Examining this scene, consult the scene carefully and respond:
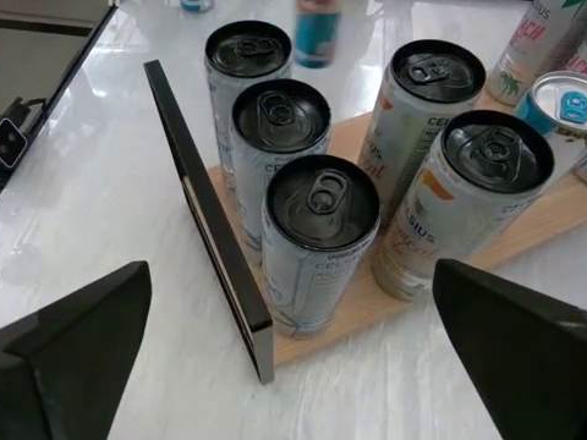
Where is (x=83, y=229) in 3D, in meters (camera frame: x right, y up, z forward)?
(-0.221, -0.010, 0.400)

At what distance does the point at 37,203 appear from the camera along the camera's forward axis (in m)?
0.413

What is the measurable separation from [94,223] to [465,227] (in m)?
0.352

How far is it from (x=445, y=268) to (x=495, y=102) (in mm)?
413

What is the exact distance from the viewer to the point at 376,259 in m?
0.335

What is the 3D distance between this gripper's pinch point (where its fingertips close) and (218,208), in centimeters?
11.2

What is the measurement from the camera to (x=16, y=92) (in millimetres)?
1568

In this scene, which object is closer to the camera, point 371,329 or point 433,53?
point 433,53

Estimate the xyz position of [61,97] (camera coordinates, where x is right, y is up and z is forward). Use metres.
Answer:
(-0.309, 0.164, 0.500)

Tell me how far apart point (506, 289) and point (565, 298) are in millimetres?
361

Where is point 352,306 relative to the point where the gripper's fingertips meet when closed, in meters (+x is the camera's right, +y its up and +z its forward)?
(0.047, -0.050, 0.213)

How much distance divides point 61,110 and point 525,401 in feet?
1.842

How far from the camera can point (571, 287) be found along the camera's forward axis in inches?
15.55

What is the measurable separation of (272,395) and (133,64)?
1.536 feet

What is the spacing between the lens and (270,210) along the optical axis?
0.188 metres

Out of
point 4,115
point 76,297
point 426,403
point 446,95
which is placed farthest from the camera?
point 4,115

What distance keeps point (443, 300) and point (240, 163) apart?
0.147 metres

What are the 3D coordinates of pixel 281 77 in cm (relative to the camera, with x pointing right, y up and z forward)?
(-0.7, 8.6, 24.1)

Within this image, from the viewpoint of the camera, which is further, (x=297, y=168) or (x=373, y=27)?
(x=373, y=27)

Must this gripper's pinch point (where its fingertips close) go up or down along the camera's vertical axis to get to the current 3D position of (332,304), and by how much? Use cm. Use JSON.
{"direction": "down", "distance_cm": 3.4}

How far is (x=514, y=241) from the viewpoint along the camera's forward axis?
14.46 inches

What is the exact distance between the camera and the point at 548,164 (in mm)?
210

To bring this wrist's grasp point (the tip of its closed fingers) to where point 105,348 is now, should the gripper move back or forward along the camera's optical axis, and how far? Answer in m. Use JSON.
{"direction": "back", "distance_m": 0.034}

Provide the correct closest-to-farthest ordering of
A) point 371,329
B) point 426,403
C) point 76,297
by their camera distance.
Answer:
point 76,297 → point 426,403 → point 371,329

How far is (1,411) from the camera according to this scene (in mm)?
48

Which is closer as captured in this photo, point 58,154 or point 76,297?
point 76,297

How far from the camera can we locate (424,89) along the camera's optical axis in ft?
0.769
